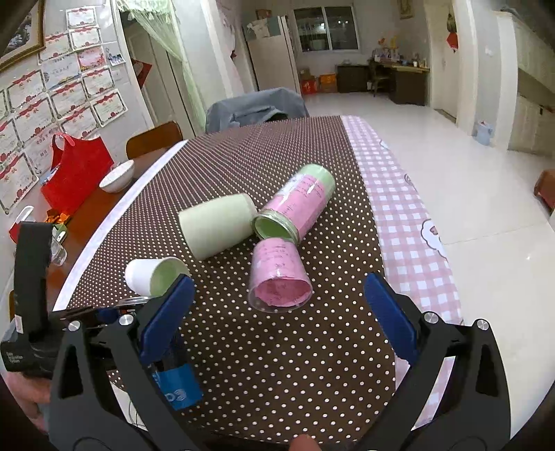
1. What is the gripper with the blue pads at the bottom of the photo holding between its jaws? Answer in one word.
Nothing
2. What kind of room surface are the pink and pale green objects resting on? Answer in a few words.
A table with a dotted brown cloth
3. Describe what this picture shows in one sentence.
A black gripper with blue pads reaches over a table with a dotted brown cloth, where several pink and pale green cup-like objects lie, with a white-floored room behind.
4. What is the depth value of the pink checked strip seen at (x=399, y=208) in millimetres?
Around 311 millimetres.
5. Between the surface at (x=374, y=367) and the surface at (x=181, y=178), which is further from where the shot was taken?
I think the surface at (x=181, y=178).
